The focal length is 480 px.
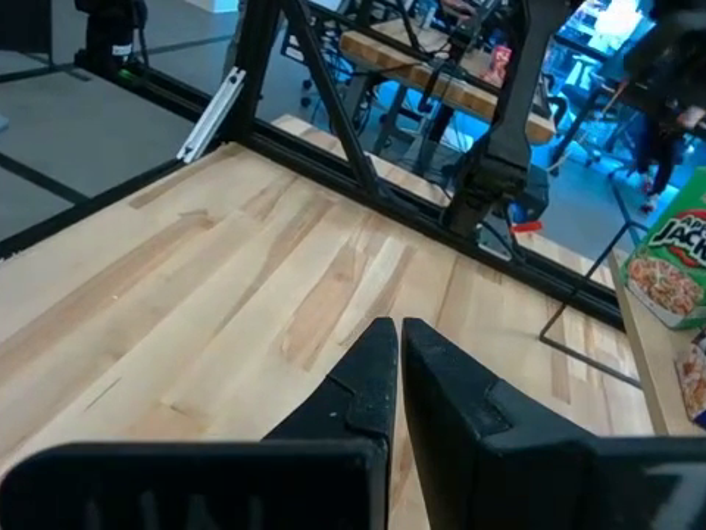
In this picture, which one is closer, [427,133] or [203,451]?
[203,451]

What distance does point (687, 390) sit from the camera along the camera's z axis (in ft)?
1.08

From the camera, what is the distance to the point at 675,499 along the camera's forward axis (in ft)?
0.11

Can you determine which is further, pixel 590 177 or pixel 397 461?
pixel 590 177

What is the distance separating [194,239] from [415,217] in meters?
0.32

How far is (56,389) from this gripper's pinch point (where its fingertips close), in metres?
0.33

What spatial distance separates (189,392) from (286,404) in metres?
0.08

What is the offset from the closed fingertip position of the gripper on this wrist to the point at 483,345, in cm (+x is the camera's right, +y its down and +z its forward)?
(13.8, 7.4, 44.0)

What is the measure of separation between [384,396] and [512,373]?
0.50 m

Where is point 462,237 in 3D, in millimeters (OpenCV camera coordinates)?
(162, -40, 702)

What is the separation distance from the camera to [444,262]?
0.67 metres

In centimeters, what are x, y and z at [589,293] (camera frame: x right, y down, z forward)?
(35.3, 4.3, 70.5)

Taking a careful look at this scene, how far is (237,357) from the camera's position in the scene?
16.50 inches

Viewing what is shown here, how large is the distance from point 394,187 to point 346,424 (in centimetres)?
71.0

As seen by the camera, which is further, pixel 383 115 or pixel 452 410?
pixel 383 115

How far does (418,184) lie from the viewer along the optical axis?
82.5cm

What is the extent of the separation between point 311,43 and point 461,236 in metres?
0.34

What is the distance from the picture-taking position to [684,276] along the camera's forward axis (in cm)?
39.6

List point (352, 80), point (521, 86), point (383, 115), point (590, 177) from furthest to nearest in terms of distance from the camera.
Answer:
point (590, 177), point (383, 115), point (352, 80), point (521, 86)

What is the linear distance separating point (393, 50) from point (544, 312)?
148.7cm

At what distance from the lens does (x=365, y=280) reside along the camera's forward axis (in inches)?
22.51

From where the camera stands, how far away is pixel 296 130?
83.7cm

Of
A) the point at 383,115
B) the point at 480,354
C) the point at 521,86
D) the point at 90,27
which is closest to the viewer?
the point at 480,354

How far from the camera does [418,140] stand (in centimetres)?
320.4

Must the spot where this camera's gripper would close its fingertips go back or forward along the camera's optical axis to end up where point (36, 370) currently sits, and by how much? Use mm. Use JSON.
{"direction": "forward", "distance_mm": 238}

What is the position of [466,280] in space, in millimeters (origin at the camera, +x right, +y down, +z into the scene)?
(156, 21, 649)

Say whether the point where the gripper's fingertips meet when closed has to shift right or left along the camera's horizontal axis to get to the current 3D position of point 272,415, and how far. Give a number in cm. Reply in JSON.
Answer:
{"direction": "left", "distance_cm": 7.7}
